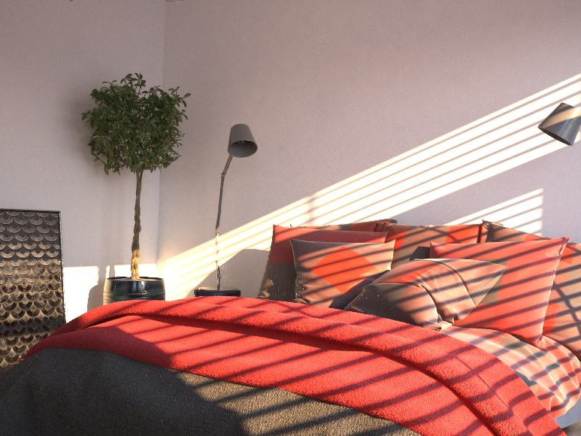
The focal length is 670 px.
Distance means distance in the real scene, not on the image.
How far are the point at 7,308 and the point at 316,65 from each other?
2592 millimetres

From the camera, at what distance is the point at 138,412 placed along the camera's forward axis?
225 cm

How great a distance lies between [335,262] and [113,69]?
2576 millimetres

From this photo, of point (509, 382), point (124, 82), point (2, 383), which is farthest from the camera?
point (124, 82)

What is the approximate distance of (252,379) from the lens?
7.00 feet

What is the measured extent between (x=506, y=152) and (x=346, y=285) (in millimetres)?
1289

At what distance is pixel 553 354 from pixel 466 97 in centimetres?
172

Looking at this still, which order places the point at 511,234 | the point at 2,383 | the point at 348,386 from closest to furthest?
the point at 348,386, the point at 2,383, the point at 511,234

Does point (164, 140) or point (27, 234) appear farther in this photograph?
point (164, 140)

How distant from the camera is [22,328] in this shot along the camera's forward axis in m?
4.26

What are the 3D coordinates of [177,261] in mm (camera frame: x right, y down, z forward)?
(-918, 357, 5411)

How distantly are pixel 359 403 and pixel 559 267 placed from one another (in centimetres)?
187

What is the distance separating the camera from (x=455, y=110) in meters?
4.10

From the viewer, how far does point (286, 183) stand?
4814 mm

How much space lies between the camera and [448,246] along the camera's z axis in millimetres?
3604

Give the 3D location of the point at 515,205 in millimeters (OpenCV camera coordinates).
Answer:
(1319, -73, 3871)

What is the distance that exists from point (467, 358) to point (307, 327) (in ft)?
1.78

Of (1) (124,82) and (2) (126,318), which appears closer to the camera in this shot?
(2) (126,318)

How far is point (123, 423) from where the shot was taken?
2287 mm

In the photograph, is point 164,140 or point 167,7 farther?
point 167,7

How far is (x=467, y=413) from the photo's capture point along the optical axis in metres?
1.94

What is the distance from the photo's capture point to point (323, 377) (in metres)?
2.01

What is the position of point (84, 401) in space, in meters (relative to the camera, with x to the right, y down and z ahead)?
(-0.74, 0.66, 2.41)
